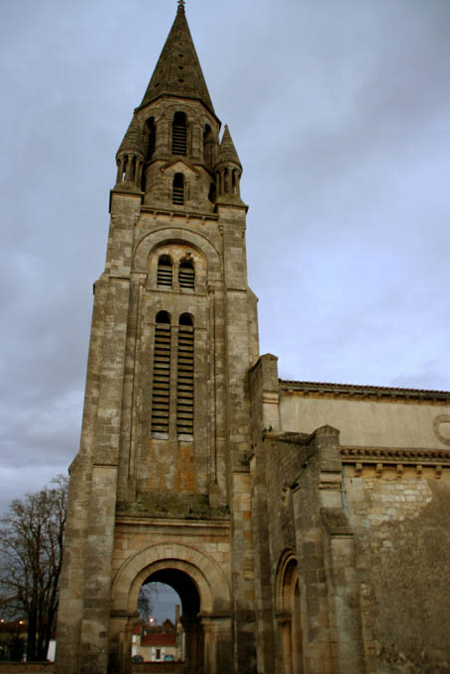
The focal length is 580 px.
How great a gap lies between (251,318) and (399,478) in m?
9.16

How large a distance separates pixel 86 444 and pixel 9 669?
1838cm

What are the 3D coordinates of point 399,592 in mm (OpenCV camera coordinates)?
(3929, 5734, 12990)

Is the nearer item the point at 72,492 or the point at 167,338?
the point at 72,492

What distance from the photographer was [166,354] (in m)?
20.8

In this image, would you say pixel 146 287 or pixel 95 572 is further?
pixel 146 287

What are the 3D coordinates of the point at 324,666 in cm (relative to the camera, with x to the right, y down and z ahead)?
(211, 699, 1226)

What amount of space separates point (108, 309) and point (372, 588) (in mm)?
12448

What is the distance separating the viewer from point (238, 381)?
20.1 metres

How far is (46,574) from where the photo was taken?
31269 mm

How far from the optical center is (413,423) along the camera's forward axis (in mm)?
19882

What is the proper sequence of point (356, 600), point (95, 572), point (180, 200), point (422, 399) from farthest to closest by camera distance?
point (180, 200) > point (422, 399) > point (95, 572) > point (356, 600)

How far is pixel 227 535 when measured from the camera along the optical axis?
1798cm

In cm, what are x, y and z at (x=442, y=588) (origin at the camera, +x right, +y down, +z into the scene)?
(503, 581, 1337)

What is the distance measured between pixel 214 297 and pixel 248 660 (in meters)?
12.2

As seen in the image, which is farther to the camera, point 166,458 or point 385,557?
point 166,458

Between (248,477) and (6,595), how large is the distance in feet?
65.4

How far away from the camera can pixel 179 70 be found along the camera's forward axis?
29.7 meters

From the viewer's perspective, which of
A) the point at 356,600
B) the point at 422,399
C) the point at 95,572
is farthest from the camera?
the point at 422,399

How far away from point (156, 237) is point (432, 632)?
16263mm

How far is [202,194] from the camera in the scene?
25047 mm

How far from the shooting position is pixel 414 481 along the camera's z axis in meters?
14.5

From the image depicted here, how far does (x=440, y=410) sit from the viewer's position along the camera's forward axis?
67.0 ft
